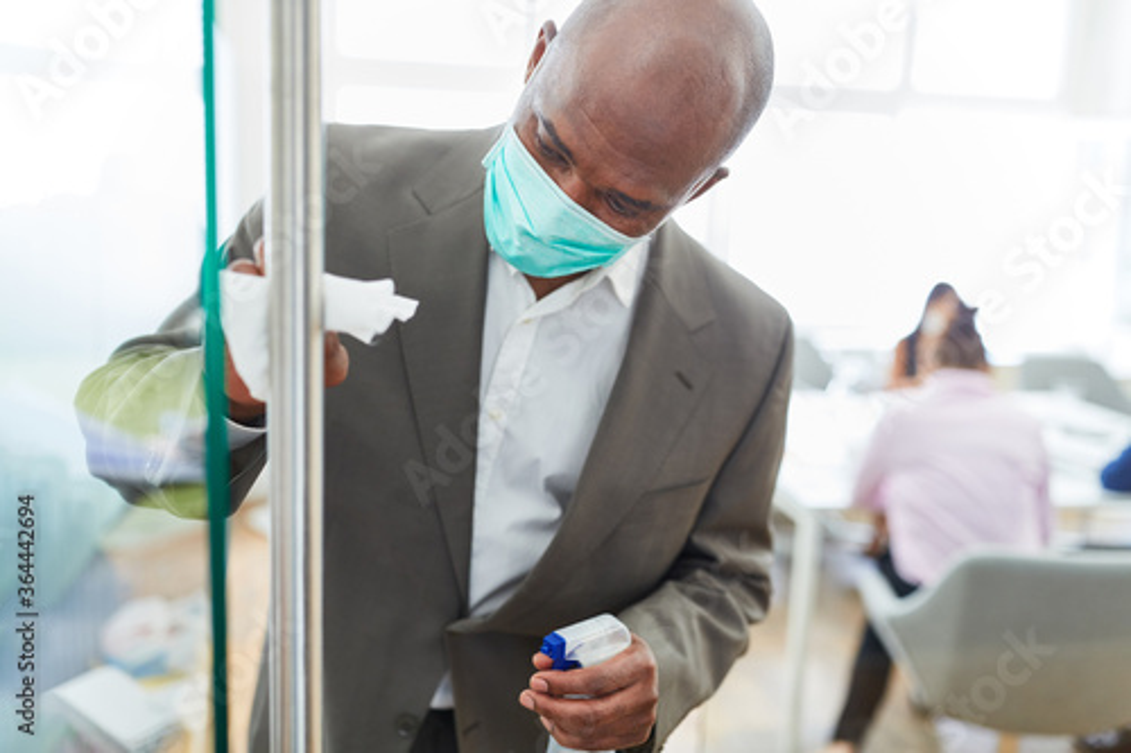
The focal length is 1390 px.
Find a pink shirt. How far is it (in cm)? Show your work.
Location: (955, 475)
Opposite edges: (917, 582), (989, 378)
Apparent span = sqrt((989 - 917)^2 + (582 - 378)^2) = 216 px
Actual span: about 47.5 cm
Distance = focal length * actual span / apparent span = 1390 * 47.5 / 216 = 305.7 cm
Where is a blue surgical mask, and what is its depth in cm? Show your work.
Location: (541, 218)
Opposite edges: (485, 163), (593, 267)
Apparent span = sqrt((593 - 485)^2 + (267 - 163)^2) = 150 px
Actual span: about 14.1 cm
Distance = focal length * actual span / apparent span = 1390 * 14.1 / 150 = 130.7 cm
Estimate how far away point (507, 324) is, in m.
1.42
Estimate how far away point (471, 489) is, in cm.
139.9
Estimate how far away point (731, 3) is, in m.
1.23
